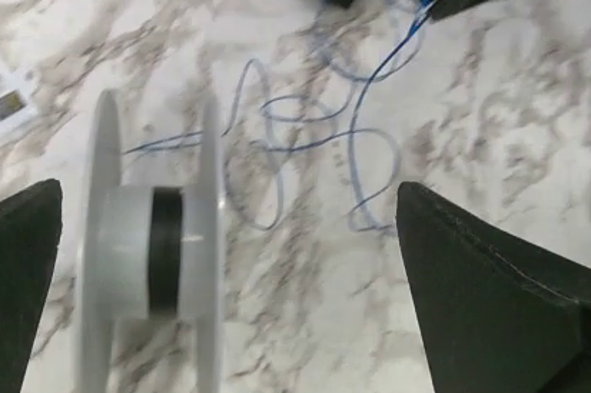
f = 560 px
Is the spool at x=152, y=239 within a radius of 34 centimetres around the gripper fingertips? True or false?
True.

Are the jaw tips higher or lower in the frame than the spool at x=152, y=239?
Higher.

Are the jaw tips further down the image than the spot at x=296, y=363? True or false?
False.

